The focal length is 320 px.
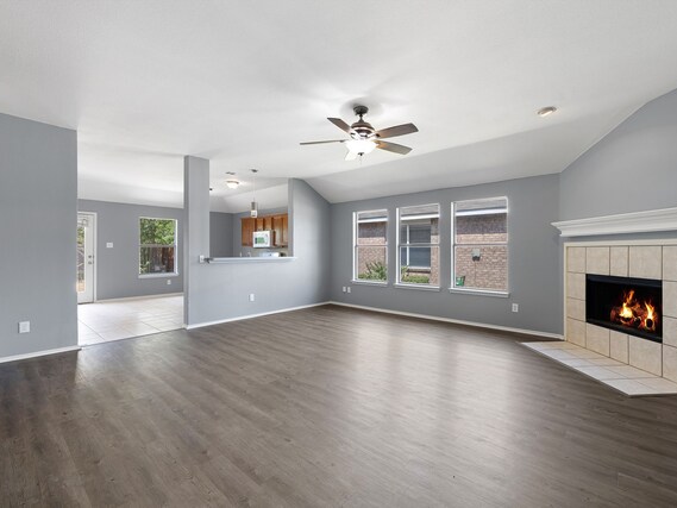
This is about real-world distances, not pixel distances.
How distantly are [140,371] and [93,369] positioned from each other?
0.54m

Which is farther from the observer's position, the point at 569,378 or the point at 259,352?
the point at 259,352

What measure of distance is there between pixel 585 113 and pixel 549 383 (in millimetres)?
2833

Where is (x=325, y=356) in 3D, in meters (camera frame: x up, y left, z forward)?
(-1.22, 0.15, 3.85)

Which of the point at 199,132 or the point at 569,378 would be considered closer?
the point at 569,378

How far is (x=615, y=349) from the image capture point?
3516 mm

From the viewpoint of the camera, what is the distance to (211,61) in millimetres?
2583

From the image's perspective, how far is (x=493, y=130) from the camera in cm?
388

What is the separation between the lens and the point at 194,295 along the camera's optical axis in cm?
530

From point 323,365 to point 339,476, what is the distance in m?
1.75

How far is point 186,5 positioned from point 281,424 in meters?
2.82

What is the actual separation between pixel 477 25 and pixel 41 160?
4.79 metres

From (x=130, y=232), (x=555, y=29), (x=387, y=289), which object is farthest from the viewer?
(x=130, y=232)

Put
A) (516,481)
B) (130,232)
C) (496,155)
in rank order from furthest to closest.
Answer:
(130,232)
(496,155)
(516,481)

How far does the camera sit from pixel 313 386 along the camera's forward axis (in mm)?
3013

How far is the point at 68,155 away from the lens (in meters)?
4.11

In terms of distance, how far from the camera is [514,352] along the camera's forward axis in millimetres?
3874

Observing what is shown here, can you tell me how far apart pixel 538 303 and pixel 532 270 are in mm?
502

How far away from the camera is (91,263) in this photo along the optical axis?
25.2 feet

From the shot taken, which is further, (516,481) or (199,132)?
(199,132)

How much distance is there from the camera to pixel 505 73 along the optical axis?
8.55 feet

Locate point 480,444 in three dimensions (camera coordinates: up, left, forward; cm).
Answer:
(-124, -92, 205)

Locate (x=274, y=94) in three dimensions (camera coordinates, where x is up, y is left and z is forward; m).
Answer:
(1.51, 0.60, 3.09)
